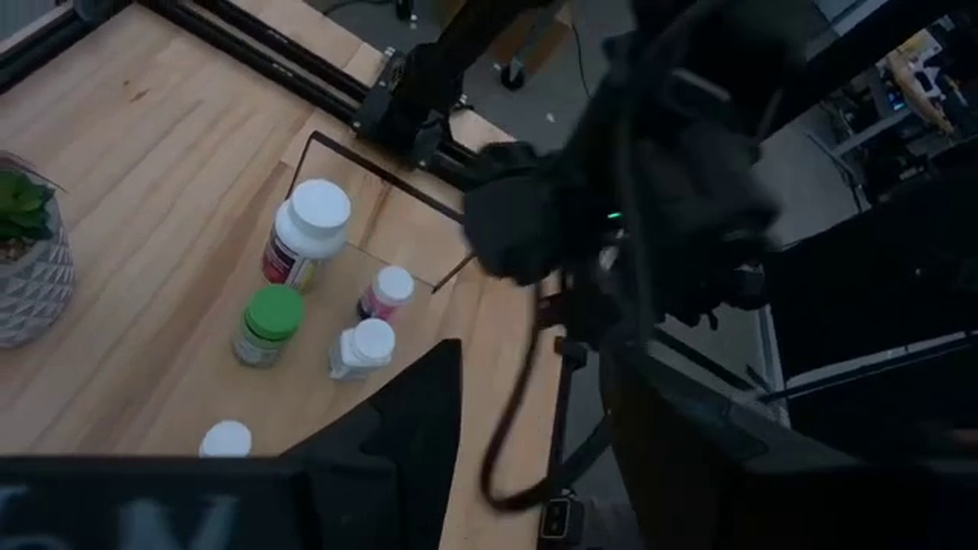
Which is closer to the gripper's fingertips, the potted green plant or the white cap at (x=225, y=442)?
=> The white cap
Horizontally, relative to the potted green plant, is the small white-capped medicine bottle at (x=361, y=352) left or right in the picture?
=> Right
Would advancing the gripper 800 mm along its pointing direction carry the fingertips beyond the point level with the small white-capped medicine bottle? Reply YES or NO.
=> YES
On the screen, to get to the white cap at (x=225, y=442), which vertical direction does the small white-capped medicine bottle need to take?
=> Down
